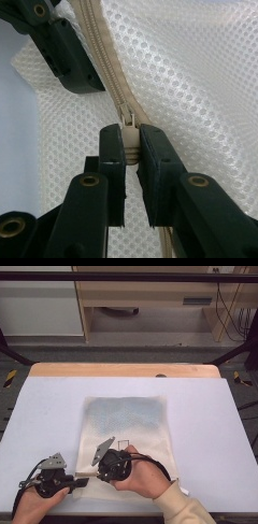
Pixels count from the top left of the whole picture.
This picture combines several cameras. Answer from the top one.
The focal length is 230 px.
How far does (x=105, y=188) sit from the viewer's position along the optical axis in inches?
2.51

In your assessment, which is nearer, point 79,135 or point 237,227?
point 237,227

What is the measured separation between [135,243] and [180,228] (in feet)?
0.152

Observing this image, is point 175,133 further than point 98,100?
No

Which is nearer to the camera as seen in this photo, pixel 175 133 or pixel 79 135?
pixel 175 133

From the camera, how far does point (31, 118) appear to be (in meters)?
0.155

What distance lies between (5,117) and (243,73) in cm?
15.9

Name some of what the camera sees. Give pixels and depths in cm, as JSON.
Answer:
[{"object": "beige zipper", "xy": [99, 32], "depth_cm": 10.4}]

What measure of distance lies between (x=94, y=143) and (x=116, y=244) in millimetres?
51

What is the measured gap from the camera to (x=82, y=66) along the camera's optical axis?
0.364ft

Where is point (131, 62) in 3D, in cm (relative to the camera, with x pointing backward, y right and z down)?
(-10.6, 0.1, -3.0)

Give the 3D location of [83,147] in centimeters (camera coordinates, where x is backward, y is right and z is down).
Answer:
(-13.3, -2.6, 1.1)

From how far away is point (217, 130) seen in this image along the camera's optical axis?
103 millimetres

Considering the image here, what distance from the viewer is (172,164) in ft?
0.234

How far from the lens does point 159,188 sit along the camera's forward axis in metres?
0.074

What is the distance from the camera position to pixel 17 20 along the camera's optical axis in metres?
0.098

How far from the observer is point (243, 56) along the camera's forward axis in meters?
0.152

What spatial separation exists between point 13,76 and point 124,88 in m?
0.101
